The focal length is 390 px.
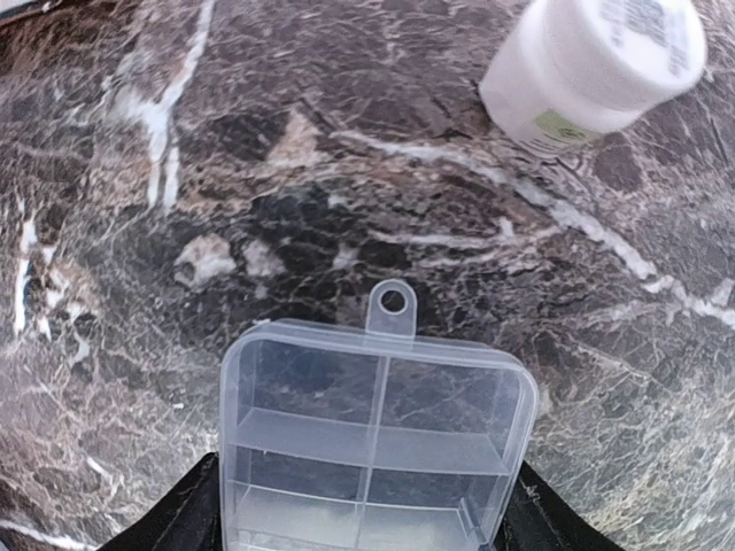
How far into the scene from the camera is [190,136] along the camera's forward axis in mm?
90

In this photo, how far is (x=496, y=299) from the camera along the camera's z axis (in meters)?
0.091

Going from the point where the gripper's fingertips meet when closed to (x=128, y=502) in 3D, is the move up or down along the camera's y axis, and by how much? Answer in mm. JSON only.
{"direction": "down", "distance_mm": 23}

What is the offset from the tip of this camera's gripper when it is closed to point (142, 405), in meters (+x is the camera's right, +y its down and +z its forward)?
(-0.061, -0.015, 0.003)

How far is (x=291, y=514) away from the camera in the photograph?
0.239 ft

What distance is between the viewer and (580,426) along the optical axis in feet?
0.306

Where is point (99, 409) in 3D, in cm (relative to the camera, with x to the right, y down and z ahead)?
(-7.8, 4.0, 9.8)

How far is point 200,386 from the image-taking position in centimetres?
9.6

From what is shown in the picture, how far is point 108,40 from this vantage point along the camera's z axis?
3.48 inches

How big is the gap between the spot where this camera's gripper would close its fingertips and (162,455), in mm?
58

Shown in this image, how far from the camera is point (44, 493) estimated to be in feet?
0.337

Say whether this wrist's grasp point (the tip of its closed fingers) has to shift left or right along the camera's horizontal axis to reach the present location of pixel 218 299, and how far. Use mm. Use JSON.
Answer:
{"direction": "left", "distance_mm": 35}

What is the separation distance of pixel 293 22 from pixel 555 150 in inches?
2.86

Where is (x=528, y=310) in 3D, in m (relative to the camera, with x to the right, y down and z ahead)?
(0.043, 0.008, 0.091)

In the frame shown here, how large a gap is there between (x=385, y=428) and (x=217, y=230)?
0.203ft

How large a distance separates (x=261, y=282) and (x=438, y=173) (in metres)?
0.049

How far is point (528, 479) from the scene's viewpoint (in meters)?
0.069

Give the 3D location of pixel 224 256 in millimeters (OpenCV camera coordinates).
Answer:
(-32, -5, 93)

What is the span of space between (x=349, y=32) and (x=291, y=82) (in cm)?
2.0

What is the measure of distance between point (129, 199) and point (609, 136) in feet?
0.428

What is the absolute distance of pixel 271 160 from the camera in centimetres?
9.0

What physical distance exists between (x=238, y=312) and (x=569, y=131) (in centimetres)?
8.4
